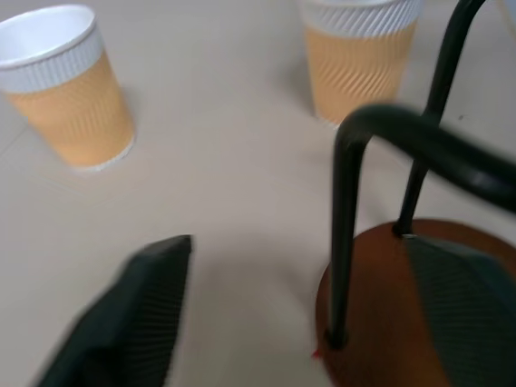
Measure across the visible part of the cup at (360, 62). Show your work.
Real size ≈ 5.9 cm
Edges: (308, 62), (406, 62)
Apparent size = 406 - 308 = 98 px
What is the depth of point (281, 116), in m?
0.263
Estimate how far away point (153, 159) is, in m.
0.255
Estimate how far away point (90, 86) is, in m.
0.210
